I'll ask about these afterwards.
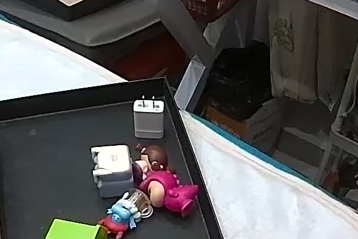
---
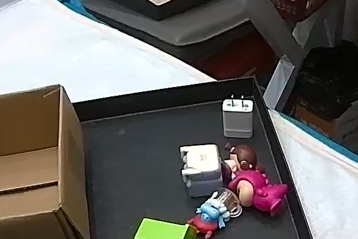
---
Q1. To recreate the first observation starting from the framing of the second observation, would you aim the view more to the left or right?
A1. right

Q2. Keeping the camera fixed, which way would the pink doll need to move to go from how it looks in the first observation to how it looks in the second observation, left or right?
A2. right

